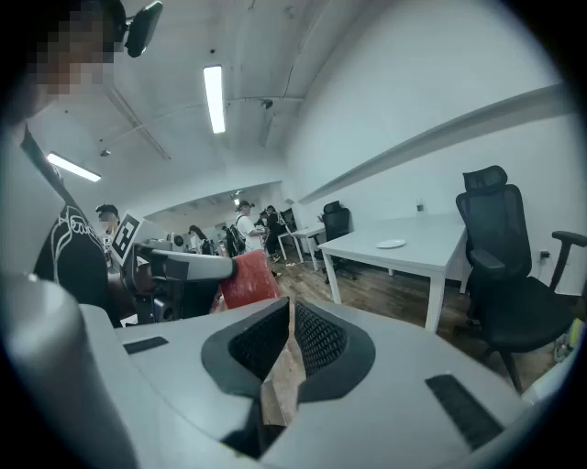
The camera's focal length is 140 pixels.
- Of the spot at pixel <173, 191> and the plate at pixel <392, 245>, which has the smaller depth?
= plate at pixel <392, 245>
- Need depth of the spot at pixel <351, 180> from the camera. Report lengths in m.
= 1.84
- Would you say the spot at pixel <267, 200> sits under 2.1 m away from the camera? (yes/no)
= no
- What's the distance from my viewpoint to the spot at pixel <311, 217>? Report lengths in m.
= 3.31
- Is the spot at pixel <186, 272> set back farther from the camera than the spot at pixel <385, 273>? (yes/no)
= no
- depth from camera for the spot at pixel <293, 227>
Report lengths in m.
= 4.00
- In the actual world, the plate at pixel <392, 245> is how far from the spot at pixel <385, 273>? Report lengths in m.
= 1.24
